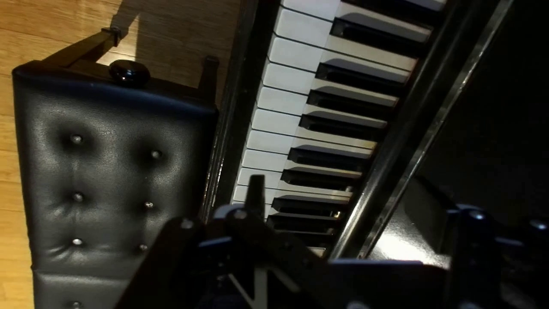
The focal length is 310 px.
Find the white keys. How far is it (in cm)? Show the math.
Pixel: (279, 103)
Opposite edges: (257, 95), (379, 126)
Size in pixels = √((379 − 257)² + (126 − 95)²) = 126 px
Physical size ≈ 13.7 cm
Distance = focal length × physical size ÷ size in pixels = 310 × 13.7 ÷ 126 = 33.7 cm
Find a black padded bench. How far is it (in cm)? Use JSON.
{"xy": [115, 172], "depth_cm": 64.4}
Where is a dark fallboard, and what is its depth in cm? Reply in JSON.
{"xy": [471, 142], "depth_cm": 27.3}
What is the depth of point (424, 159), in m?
0.31
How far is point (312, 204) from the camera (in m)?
0.39
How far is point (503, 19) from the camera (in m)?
0.24
